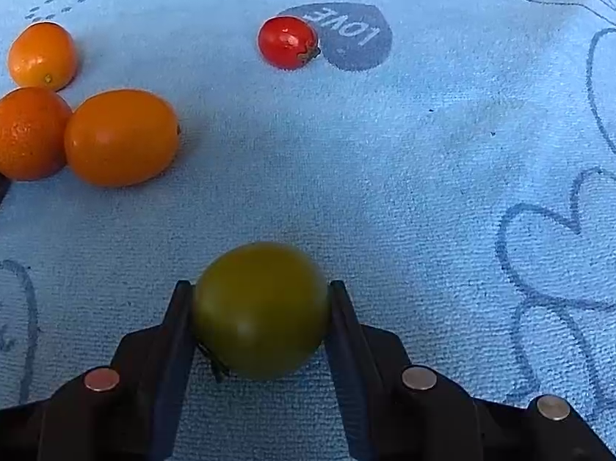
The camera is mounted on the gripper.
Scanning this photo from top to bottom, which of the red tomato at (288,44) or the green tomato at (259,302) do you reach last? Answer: the green tomato
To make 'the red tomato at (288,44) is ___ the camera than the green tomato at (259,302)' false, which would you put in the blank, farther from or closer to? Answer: closer to
